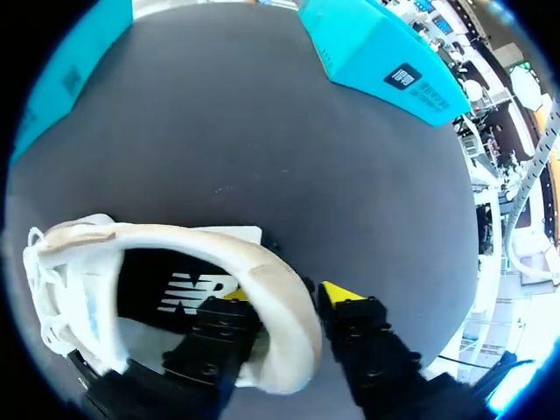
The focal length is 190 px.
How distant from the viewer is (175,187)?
0.451 feet

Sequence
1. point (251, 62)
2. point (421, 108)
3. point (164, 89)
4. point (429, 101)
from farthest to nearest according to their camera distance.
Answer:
point (421, 108), point (429, 101), point (251, 62), point (164, 89)

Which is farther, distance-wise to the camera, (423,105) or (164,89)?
(423,105)

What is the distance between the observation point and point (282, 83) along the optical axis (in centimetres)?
18.8

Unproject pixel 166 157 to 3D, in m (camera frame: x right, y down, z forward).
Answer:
(-0.117, -0.054, 0.136)

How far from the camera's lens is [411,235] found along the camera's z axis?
0.239 meters

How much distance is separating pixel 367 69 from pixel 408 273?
12.09 inches

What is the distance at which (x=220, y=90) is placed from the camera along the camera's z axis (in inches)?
6.28

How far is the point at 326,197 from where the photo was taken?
189mm

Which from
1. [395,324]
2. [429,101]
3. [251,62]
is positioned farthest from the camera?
[429,101]

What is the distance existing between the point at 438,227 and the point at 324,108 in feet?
1.005

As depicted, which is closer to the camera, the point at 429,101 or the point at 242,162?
the point at 242,162

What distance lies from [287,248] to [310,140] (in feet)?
0.387

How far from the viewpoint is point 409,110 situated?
0.941 ft

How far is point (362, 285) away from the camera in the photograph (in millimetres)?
195

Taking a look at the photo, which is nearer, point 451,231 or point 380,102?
point 380,102

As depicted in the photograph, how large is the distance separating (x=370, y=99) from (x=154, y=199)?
33.4 cm

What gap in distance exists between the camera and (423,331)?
0.246 metres

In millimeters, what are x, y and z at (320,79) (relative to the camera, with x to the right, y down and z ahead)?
(41, -198, 212)

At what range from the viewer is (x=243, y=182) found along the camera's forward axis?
0.160 m

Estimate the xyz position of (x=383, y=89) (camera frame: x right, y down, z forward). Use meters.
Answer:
(0.153, -0.211, 0.228)

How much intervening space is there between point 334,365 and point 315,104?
331 mm

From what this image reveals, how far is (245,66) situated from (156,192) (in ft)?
0.610
